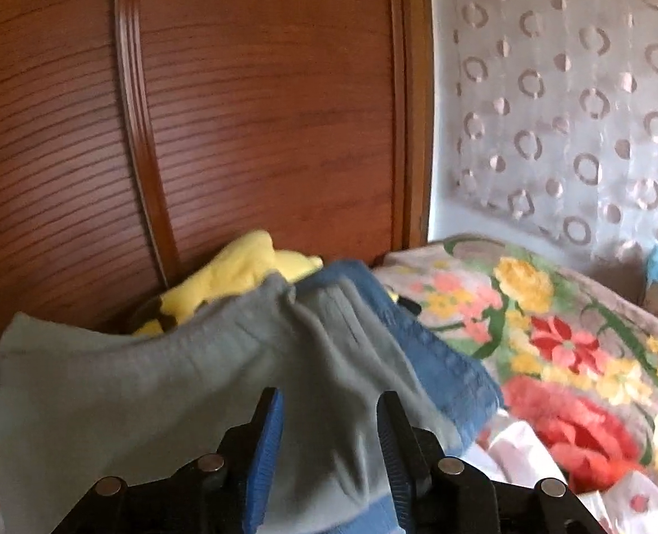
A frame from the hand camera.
Prompt: Estimate the distance between the camera and the spot at 100,176.
Response: 53.7 cm.

Prompt: Estimate the distance between the camera and the bright floral blanket @ 592,386.
Response: 55.8 cm.

Prompt: Estimate the distance between the camera and the spot at 607,151.
Response: 113.7 cm.

Prompt: Estimate the distance between the camera and the jeans @ 440,363.
Response: 16.5 cm.

Prompt: Estimate the distance between the camera and the spot at 165,266.
Response: 64.8 cm.

Prompt: Estimate the distance between the camera and the spot at 222,422.
Response: 14.6 cm.

Prompt: From the camera, how far is the spot at 286,77?
Response: 67.7 cm.

Prompt: How far is the spot at 408,95 from where the picture was taken?
Response: 90.5 cm.

